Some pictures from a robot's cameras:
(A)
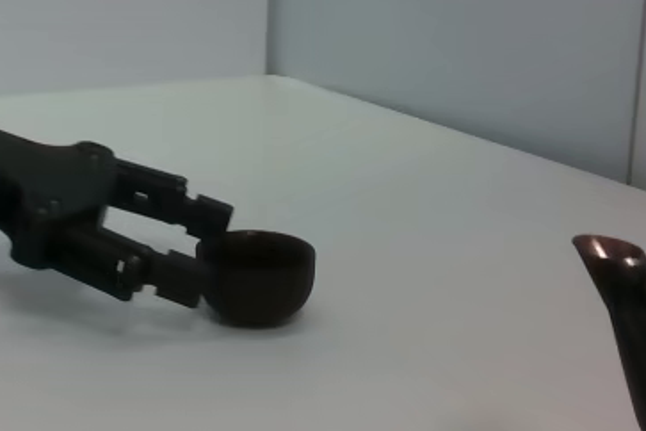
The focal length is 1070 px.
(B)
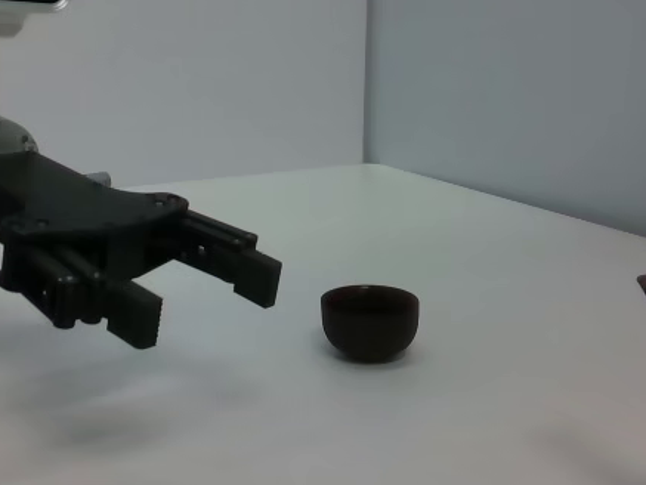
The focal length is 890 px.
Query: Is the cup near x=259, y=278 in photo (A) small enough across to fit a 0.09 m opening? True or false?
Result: true
